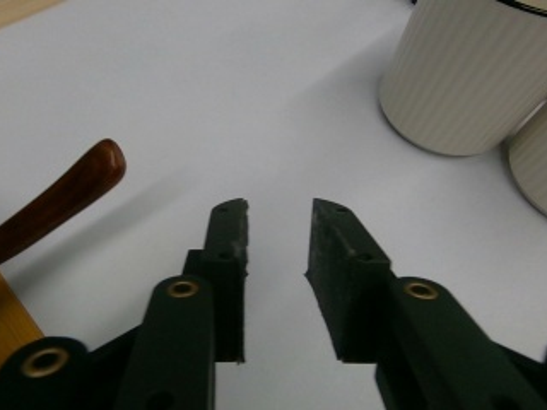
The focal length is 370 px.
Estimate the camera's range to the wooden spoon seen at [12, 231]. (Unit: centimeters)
Roughly 11.4 cm
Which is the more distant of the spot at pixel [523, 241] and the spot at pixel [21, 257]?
The spot at pixel [523, 241]
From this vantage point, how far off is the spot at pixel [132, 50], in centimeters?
Roughly 26.5 cm
